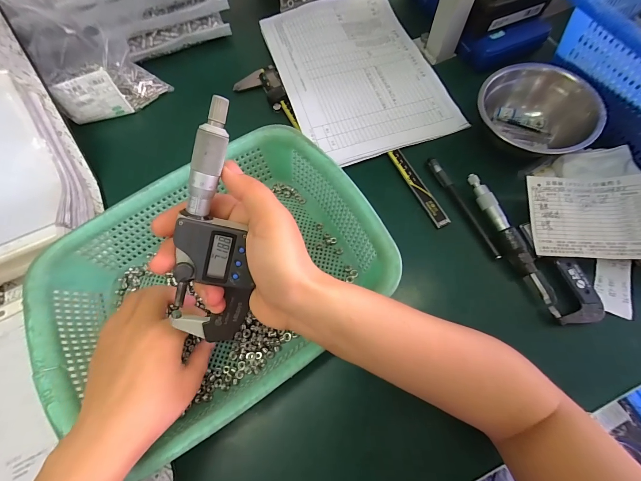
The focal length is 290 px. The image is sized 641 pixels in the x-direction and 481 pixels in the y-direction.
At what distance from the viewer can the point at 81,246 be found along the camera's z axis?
275 mm

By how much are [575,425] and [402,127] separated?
1.088 ft

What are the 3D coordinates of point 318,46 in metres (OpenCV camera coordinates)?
(-0.003, -0.284, 0.421)

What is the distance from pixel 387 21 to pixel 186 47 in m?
0.32

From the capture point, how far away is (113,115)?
0.41m

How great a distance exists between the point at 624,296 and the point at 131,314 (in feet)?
1.50

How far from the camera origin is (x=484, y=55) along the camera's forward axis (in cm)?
37.8

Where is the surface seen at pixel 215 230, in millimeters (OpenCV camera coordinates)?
(-66, -6, 181)

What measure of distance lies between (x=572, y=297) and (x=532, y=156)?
167 mm

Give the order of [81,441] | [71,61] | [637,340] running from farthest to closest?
[71,61] → [637,340] → [81,441]

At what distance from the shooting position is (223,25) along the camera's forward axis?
44.2 centimetres

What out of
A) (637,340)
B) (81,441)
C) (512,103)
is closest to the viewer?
(81,441)

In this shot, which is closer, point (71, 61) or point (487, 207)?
point (487, 207)

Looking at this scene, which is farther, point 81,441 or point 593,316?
point 593,316

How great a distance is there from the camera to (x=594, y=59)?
31.3cm

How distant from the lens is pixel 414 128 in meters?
0.37

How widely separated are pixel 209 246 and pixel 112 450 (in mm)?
139

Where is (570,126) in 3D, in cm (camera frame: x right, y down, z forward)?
(27.8, -12.7, 31.9)

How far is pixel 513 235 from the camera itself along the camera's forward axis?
0.30m

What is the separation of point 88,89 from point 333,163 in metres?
0.37

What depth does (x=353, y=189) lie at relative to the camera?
0.885 ft

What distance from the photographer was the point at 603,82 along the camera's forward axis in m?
0.31

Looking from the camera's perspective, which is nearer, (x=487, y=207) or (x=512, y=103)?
(x=487, y=207)
